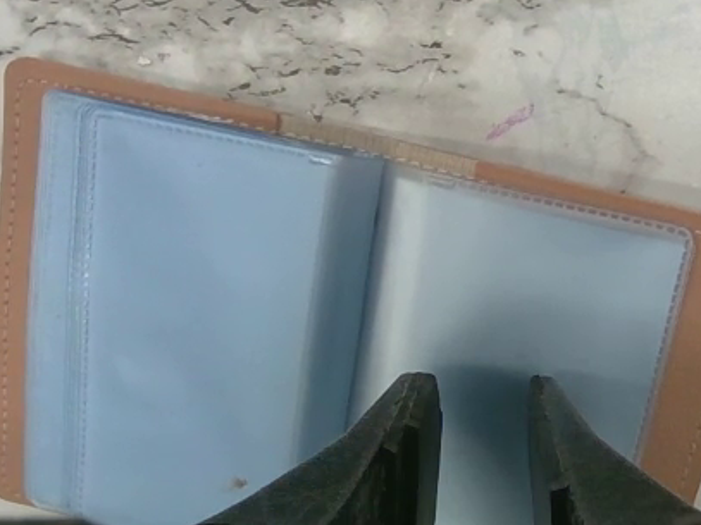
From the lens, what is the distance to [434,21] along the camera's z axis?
0.150 meters

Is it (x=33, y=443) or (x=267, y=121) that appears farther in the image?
(x=33, y=443)

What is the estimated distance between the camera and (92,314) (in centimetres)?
17.6

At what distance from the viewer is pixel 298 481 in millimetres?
93

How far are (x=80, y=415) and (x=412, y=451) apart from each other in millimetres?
100

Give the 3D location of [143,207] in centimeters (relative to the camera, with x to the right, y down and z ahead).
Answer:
(-4.1, -1.1, 16.7)

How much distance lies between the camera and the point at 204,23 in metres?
0.164

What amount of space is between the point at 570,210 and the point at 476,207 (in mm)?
19

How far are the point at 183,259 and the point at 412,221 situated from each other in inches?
1.89

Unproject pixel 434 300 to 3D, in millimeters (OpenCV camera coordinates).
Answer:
(18, 8, 157)

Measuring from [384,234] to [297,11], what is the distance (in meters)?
0.048

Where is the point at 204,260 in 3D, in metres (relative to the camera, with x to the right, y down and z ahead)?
(-0.029, 0.000, 0.163)

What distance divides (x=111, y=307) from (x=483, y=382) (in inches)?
3.21

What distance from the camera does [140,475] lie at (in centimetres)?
17.9

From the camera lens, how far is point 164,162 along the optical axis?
16.3 cm

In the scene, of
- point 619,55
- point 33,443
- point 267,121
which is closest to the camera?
point 619,55

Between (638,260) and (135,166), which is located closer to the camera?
(638,260)

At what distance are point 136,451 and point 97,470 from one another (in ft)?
0.040

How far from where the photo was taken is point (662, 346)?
0.144 m

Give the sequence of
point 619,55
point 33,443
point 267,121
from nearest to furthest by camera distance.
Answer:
point 619,55, point 267,121, point 33,443

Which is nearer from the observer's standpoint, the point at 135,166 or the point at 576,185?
the point at 576,185

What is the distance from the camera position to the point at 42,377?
7.34 inches

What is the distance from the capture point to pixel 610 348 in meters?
0.147
